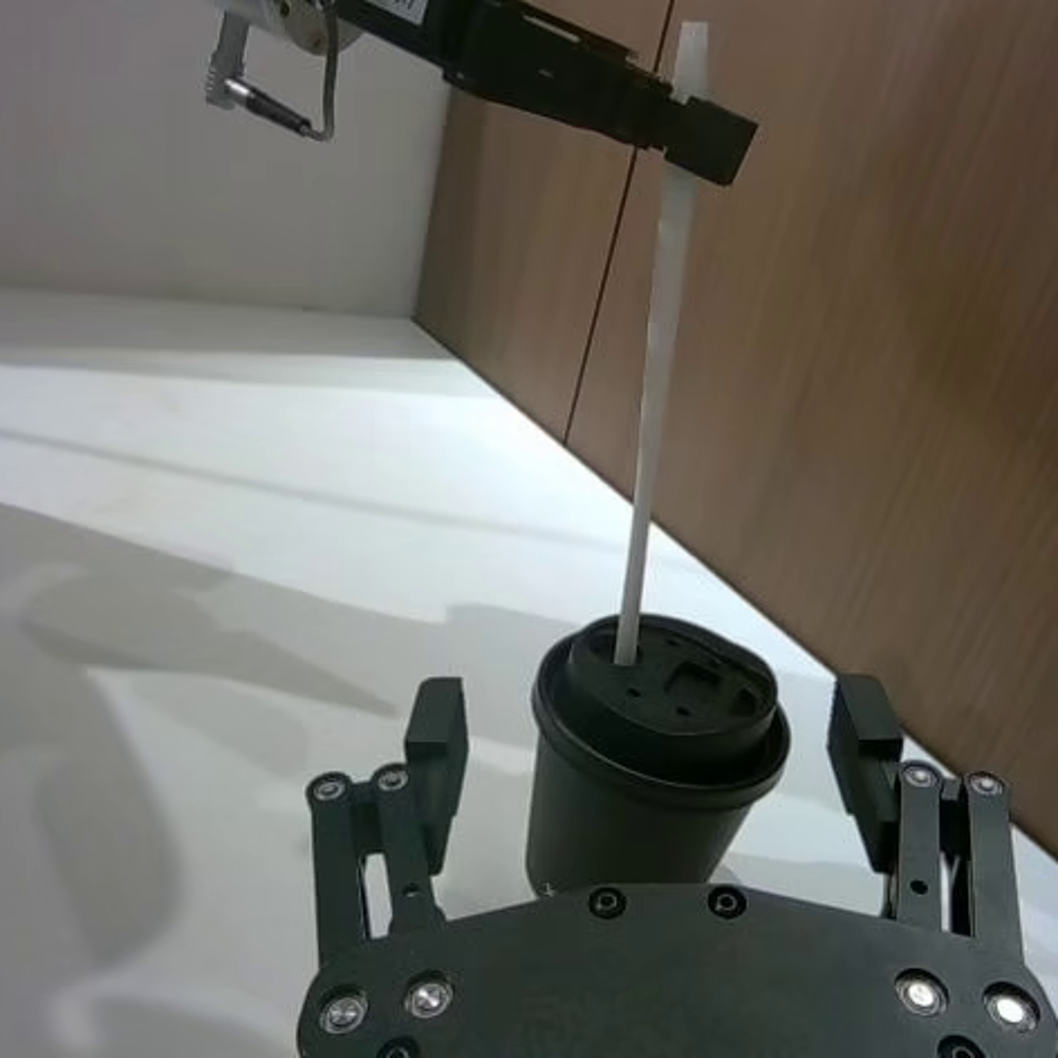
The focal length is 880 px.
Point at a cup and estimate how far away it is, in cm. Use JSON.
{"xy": [657, 756], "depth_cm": 27.1}
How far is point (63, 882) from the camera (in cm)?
29.6
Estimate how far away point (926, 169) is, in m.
0.468
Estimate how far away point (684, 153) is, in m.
0.245
